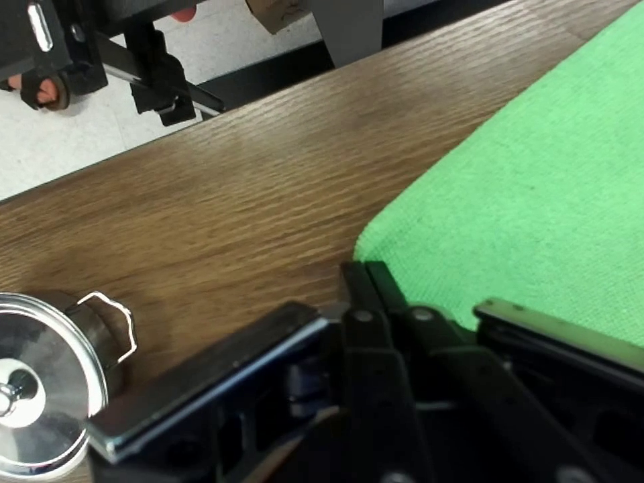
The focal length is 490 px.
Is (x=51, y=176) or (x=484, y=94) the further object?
(x=51, y=176)

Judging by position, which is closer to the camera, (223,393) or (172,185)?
(223,393)

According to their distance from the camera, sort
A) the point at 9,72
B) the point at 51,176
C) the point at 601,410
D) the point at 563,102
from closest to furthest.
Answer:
the point at 601,410 → the point at 563,102 → the point at 9,72 → the point at 51,176

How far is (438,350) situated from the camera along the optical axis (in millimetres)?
110

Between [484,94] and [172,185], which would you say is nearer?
[484,94]

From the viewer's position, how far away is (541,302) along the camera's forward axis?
0.209m

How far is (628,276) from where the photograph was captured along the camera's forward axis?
8.27 inches

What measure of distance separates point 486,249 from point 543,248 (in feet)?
0.077

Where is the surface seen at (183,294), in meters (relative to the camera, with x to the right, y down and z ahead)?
(-0.073, 0.028, 0.255)

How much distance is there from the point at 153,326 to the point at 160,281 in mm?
26

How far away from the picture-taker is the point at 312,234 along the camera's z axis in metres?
0.243

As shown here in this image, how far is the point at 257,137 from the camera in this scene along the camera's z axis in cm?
23.7

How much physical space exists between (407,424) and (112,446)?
49 millimetres

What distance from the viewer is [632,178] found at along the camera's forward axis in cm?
20.6

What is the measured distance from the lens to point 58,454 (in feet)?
0.813

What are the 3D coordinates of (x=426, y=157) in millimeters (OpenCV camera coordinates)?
(48, -39, 232)

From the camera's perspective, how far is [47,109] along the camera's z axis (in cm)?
95.7

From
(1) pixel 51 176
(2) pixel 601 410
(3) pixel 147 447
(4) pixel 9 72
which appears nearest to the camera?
(3) pixel 147 447

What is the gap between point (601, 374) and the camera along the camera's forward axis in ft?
0.343

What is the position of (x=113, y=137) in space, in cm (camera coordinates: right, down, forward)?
(-42.3, -21.1, 97.4)

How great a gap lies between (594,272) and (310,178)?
128 mm

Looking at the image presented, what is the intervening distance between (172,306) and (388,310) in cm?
15.5

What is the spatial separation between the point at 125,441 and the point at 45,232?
0.215 metres
